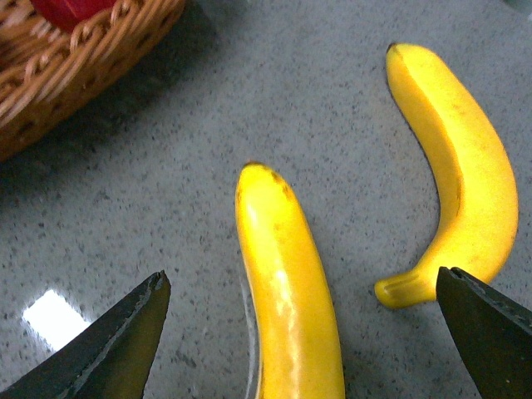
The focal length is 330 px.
(1) camera view, up or down, to get the fingers pointed at the apple basket @ (54,70)
Tell me briefly.
Solution: Needs to go up.
(2) Still short of the apple basket @ (54,70) after the jaws advance 10 centimetres straight ahead?
Solution: No
(3) Side of the apple basket @ (54,70) with respect to the end effector: left or right? Tell me briefly.
Solution: Left, I think.
(4) in my own camera frame should I move up or down so I'm pointing straight at the banana @ (300,363)
Tell me briefly.
Solution: Shift down.
(5) Give the along-axis distance from the fingertip plane to the banana @ (300,363). Tell me briefly.
Solution: 0.7 centimetres more.
(6) How much lateral travel brings the tool tip in line with the banana @ (300,363)? Tell me briefly.
Solution: Approximately 0.6 centimetres right.
